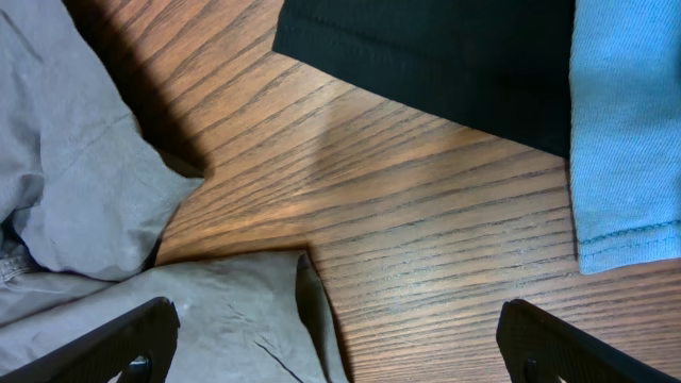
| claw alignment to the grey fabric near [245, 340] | Left by 56 mm, down by 97 mm |
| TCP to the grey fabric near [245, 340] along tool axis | 78 mm |
